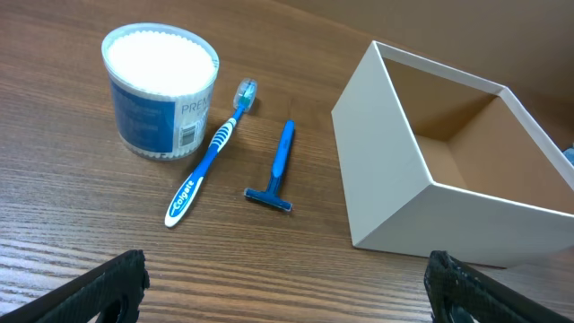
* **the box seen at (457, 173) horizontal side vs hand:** right
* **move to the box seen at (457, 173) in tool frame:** right: 8.8 inches, then down: 4.3 inches, then forward: 10.4 inches
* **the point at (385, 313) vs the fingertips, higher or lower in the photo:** lower
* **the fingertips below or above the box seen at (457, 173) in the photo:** below
